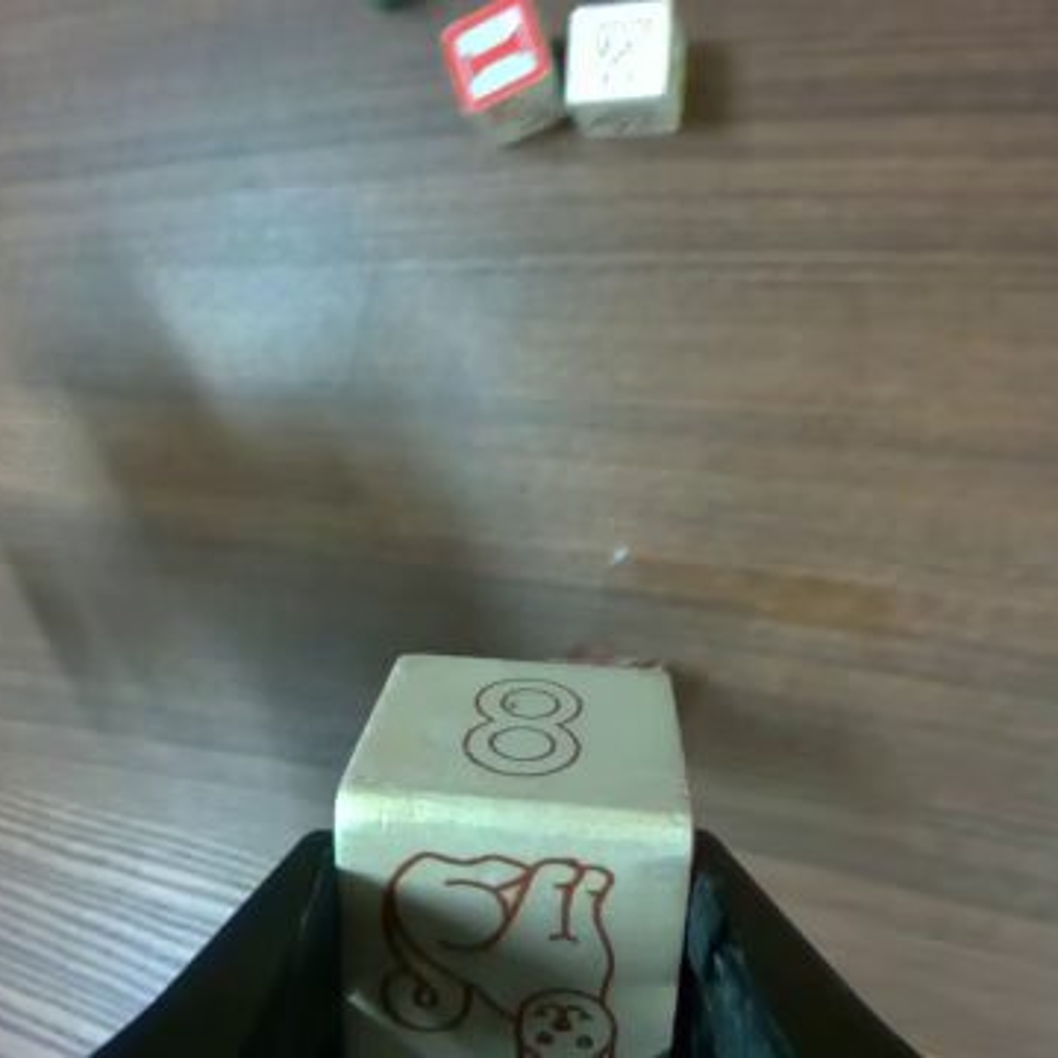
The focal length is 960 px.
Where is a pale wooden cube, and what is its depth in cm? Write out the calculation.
Position in the image: (515, 792)
Opposite edges: (336, 856), (689, 856)
Span in pixels = 689 - 336 = 353 px
Actual span ~ 3.0 cm
Distance = focal length * actual span / span in pixels = 960 * 3.0 / 353 = 8.2 cm
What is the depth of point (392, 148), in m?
0.343
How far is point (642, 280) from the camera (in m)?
0.314
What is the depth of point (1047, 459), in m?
0.276
